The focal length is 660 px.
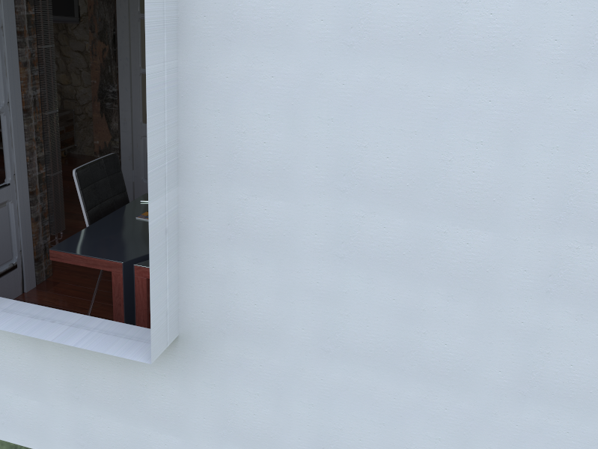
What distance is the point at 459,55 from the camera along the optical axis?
1.85 meters

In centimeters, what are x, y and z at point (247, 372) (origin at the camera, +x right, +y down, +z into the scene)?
(-19, 53, 240)

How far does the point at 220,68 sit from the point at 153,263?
2.17 feet

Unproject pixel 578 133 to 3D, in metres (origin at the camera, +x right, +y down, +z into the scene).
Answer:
(0.77, -0.25, 1.83)

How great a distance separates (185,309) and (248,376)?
1.09ft

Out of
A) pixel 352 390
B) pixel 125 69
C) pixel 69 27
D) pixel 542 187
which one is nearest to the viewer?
pixel 542 187

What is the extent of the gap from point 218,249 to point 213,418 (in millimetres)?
687

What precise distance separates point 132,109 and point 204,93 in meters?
3.56

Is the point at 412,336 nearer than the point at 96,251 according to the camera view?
Yes

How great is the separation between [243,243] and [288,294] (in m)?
0.23

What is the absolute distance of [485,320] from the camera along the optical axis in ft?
6.83

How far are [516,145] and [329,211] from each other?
596mm

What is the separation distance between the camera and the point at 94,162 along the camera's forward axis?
3675mm

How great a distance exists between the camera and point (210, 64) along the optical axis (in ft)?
6.76

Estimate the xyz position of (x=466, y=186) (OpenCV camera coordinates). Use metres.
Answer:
(0.49, -0.11, 1.96)

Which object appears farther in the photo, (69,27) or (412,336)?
(69,27)

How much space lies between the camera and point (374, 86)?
1940mm

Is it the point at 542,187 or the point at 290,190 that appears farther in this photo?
the point at 290,190

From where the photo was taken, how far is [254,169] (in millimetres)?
2136

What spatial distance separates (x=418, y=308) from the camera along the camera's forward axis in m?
2.13

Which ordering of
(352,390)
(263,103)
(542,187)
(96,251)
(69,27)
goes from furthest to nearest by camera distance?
(69,27) > (96,251) > (352,390) > (263,103) > (542,187)

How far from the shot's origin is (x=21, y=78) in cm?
377

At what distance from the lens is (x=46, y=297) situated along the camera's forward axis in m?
4.09
